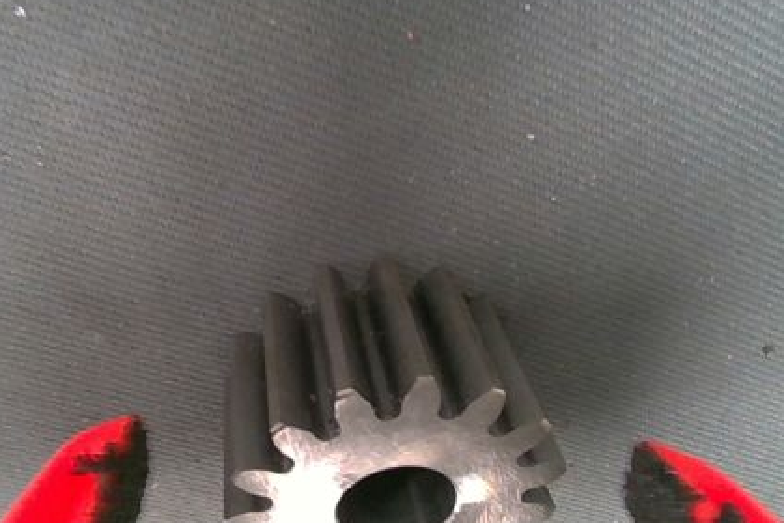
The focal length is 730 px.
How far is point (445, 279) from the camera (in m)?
0.10
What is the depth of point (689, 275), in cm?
10.4
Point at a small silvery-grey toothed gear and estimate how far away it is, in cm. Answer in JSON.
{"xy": [391, 438], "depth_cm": 8.1}
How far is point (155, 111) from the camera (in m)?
0.08
